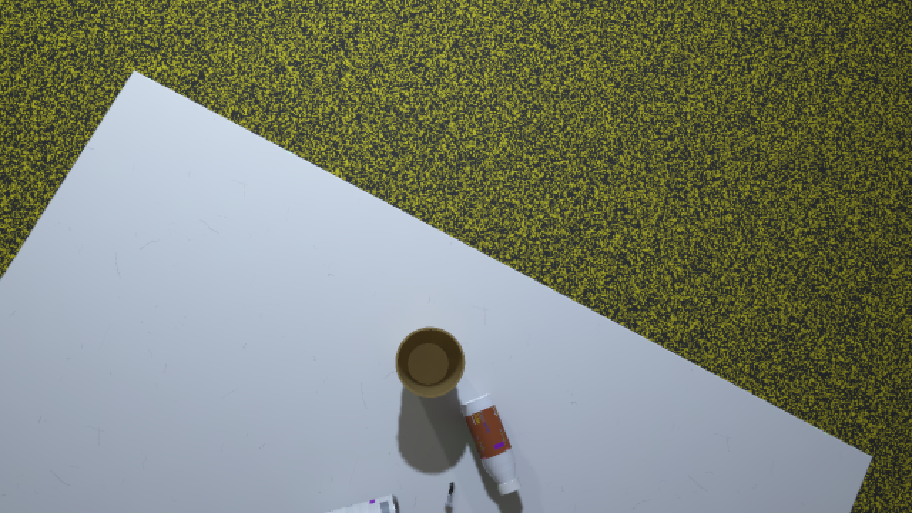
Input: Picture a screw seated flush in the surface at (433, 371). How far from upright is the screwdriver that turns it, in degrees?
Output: Approximately 1 degree
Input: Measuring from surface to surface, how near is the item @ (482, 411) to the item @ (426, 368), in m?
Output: Approximately 0.034 m
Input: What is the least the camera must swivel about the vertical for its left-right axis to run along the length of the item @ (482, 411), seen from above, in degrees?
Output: Approximately 68 degrees
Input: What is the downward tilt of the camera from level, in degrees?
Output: Approximately 80 degrees
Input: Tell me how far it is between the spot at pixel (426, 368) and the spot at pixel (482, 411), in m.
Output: Approximately 0.099 m
